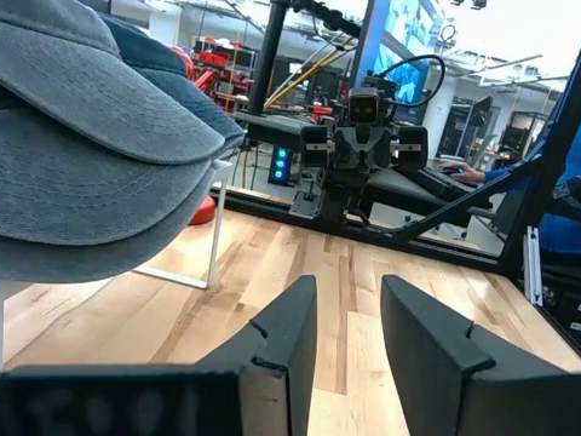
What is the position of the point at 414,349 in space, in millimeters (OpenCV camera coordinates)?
(25, 26, 77)

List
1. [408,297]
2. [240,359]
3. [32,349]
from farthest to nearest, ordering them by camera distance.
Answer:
[32,349]
[408,297]
[240,359]

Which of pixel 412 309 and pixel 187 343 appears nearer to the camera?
pixel 412 309

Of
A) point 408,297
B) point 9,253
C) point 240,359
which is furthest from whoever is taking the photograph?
point 9,253

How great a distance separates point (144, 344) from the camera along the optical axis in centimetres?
32.1

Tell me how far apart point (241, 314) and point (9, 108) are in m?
0.253

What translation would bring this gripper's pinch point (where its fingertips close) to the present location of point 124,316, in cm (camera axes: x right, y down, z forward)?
(-16.0, 6.5, 23.6)

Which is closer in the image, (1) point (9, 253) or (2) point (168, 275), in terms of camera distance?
(1) point (9, 253)

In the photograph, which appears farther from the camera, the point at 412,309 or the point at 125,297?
the point at 125,297

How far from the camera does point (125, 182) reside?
0.613 ft

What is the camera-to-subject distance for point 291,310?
82mm

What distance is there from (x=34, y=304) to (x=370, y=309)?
314 millimetres

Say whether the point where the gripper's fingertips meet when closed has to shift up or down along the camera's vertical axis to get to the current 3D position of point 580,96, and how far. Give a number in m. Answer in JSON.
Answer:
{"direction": "up", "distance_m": 0.215}

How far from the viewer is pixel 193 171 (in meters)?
0.208

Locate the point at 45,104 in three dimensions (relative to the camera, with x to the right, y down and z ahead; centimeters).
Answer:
(-10.0, -4.6, 16.5)

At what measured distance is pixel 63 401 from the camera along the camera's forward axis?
37mm

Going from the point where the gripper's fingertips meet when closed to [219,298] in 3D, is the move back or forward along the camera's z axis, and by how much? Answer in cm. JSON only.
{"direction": "forward", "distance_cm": 27.9}

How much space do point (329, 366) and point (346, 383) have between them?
0.068 feet

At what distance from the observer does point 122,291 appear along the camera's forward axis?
1.230ft

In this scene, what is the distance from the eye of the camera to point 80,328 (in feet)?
1.063

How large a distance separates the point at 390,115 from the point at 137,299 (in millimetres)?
389

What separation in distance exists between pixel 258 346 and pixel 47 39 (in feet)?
0.605

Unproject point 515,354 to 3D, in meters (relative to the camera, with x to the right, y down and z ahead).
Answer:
(0.036, 0.022, 0.061)

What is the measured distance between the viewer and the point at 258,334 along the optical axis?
7.1cm

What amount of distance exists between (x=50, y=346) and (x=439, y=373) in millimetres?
322

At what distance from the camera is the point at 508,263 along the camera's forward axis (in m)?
0.678

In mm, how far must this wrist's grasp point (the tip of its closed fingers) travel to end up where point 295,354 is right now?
45
